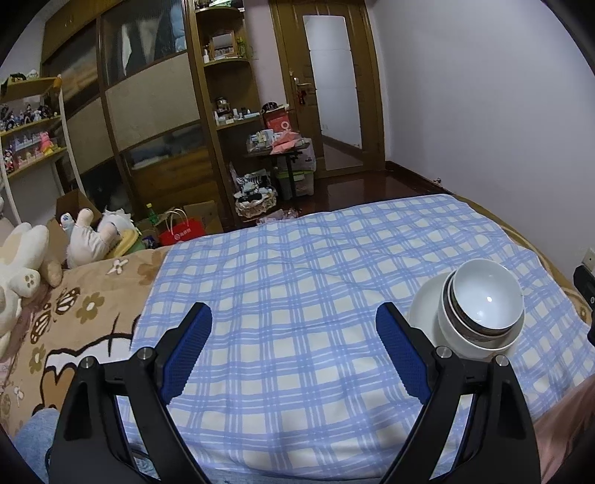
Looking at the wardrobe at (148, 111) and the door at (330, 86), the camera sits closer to the wardrobe.
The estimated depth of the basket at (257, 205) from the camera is one hundred thirty-eight centimetres.
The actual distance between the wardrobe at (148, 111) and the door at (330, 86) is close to one hundred fifty-four centimetres.
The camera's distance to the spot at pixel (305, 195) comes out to one hundred eighty-one centimetres.
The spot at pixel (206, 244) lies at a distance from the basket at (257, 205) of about eighty-four centimetres.
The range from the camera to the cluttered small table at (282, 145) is one hundred twenty centimetres.
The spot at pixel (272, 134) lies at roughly one hundred thirty-three centimetres from the camera.
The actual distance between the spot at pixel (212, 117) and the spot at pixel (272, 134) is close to forty centimetres.
